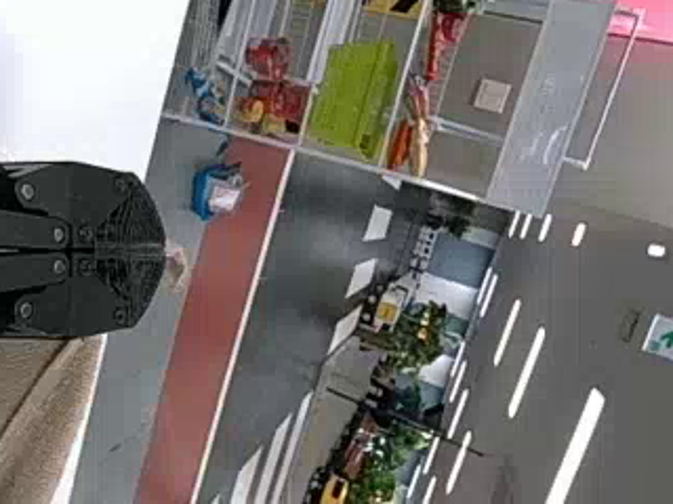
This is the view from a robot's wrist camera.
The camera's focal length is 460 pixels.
**Question:** Is it pixel (322, 471) or pixel (421, 288) that's farther from the camera?
**Answer:** pixel (421, 288)

**Question:** Distance of pixel (150, 34) from the lens (m)? Digits only.
**Answer:** 0.52

**Question:** Estimate the true distance between pixel (661, 129) and pixel (156, 187). (Unit: m) Digits only.
**Answer:** 2.04

**Question:** For pixel (661, 129) and pixel (127, 24), how much farther from the camera is the first (m)? Digits only.
**Answer:** 1.33

**Question:** Give me the range from the camera to pixel (156, 187). (Unit: m) Digits only.
**Answer:** 1.89

**Question:** Quick one: depth of pixel (5, 127) (m)? Digits only.
**Answer:** 0.39

